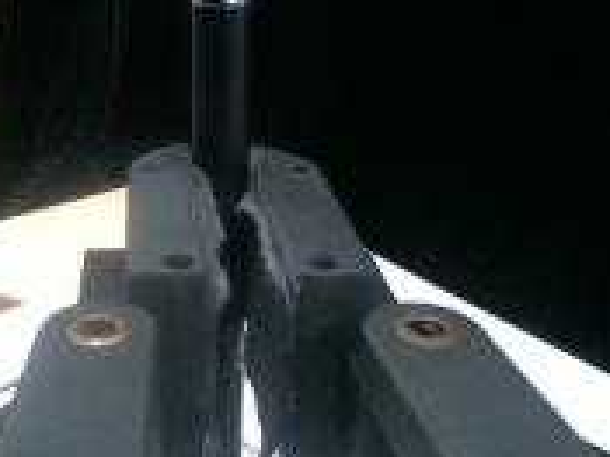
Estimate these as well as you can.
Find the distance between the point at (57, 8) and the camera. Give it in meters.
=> It's about 1.245 meters away.
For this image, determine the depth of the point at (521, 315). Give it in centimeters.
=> I'd say 118.9 centimeters.
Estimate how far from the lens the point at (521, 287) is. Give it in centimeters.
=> It's 117.6 centimeters away.
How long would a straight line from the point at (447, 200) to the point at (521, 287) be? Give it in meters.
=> The distance is about 0.157 meters.
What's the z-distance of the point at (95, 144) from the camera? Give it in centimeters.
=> I'd estimate 140.4 centimeters.
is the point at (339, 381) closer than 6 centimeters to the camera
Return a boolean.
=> false
